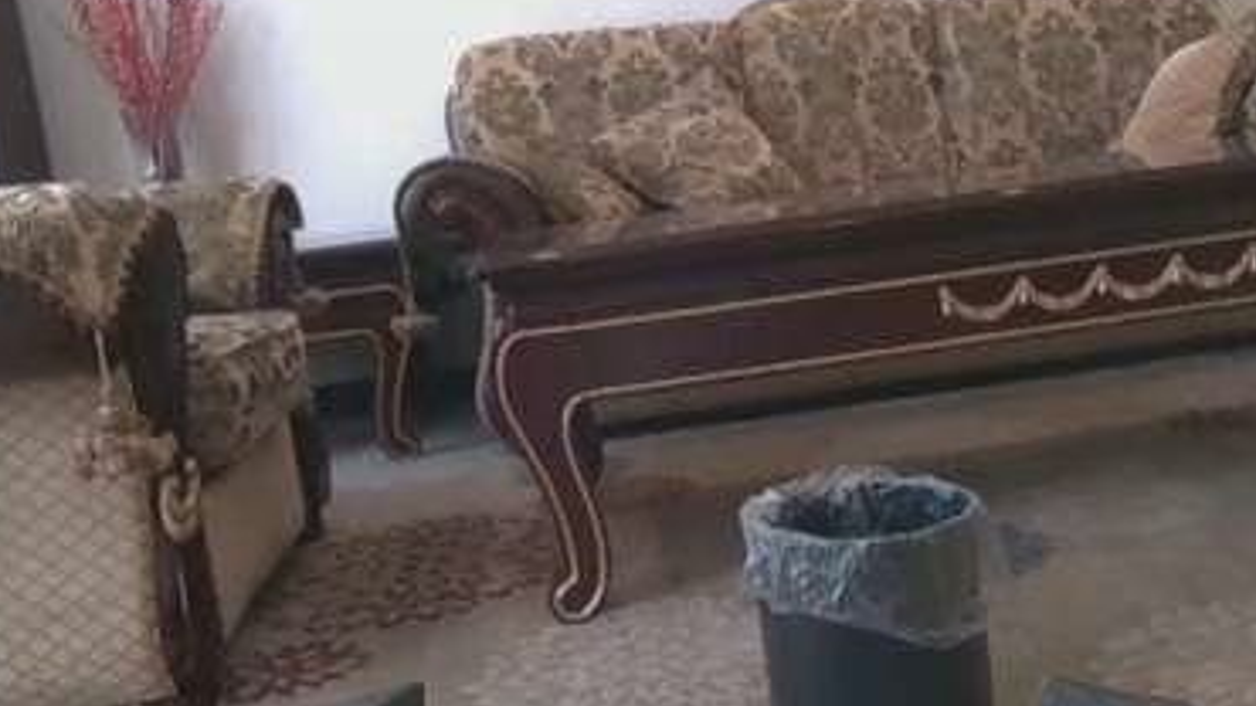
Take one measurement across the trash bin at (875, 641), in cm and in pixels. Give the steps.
Physical size: about 20.0 cm
Edge pixels: (764, 651), (984, 632)
Size in pixels = sqrt((984 - 764)^2 + (651 - 632)^2) = 221 px
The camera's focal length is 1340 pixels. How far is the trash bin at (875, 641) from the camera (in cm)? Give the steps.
Depth = focal length * physical size / size in pixels = 1340 * 20.0 / 221 = 121.3 cm
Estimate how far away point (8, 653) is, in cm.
155.9
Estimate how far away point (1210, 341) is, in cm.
298.9
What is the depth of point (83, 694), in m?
1.579
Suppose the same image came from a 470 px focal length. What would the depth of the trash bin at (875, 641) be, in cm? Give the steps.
Depth = focal length * physical size / size in pixels = 470 * 20.0 / 221 = 42.5 cm
